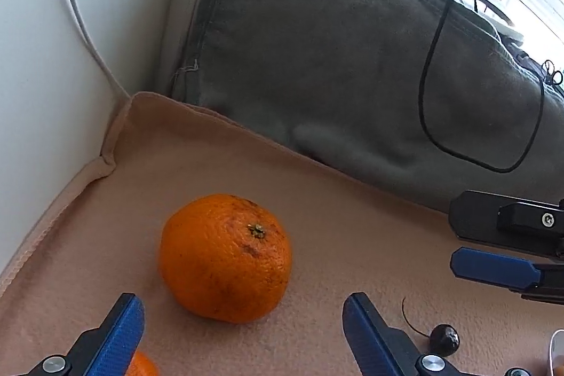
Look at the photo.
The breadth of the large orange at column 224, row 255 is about 6.8 cm.
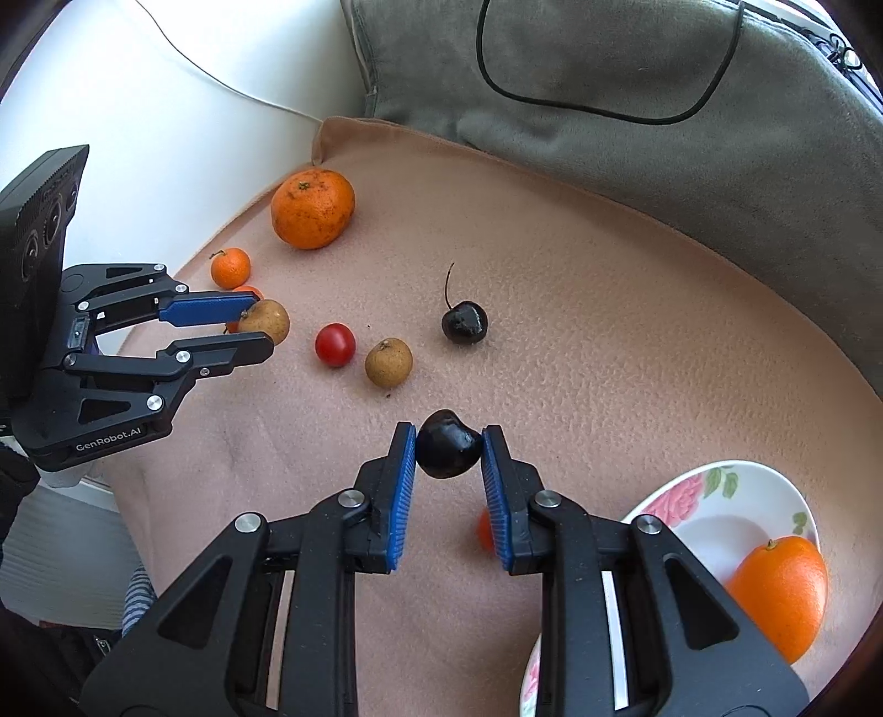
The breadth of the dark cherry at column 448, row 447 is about 2.2 cm.
